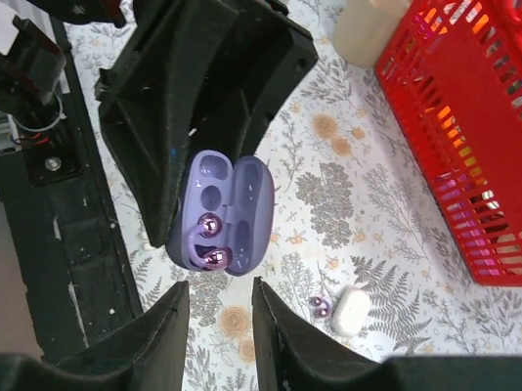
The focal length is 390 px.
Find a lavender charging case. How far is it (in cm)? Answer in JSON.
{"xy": [238, 193], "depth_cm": 20.6}
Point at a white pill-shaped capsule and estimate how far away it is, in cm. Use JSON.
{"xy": [351, 313], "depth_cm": 50.6}
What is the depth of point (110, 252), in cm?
50.6
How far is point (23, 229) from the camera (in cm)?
49.5
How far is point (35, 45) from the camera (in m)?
0.404
